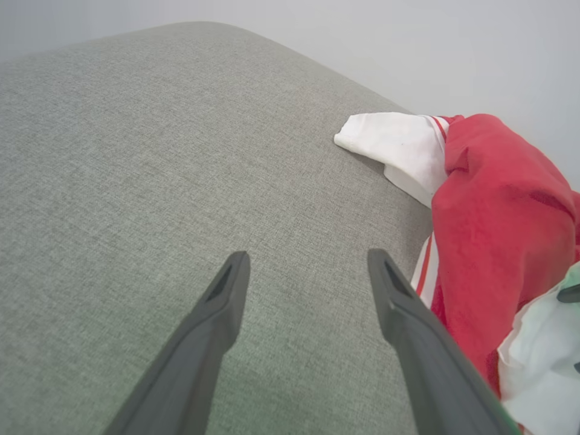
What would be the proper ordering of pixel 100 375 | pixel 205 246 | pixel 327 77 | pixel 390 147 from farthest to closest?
pixel 327 77 > pixel 390 147 > pixel 205 246 > pixel 100 375

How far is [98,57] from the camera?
0.852 feet

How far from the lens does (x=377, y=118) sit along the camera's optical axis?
0.863 feet

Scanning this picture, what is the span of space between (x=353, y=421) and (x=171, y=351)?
11.6cm

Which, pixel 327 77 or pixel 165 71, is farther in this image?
pixel 327 77

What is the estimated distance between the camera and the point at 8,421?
4.44 inches

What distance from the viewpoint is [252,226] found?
0.184 m

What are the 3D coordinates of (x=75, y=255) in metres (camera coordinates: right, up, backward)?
(-0.106, -0.019, -0.152)

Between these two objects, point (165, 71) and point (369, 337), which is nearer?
point (369, 337)

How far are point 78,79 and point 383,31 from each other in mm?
483

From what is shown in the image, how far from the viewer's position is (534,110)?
0.490m

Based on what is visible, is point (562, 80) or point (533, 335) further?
point (562, 80)

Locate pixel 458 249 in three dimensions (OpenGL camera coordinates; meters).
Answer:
(0.091, -0.017, -0.154)

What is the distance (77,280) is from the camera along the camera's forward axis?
14.6cm

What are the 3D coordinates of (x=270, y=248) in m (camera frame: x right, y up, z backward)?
(-0.011, -0.018, -0.178)

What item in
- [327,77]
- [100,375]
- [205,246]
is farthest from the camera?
[327,77]

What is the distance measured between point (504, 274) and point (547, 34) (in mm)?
520

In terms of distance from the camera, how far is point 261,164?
0.217 m

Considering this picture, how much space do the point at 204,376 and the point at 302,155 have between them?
0.626 feet

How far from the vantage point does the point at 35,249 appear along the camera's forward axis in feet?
0.488

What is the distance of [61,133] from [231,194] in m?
0.115

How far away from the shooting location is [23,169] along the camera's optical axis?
17.2cm

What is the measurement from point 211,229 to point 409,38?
52.2 cm
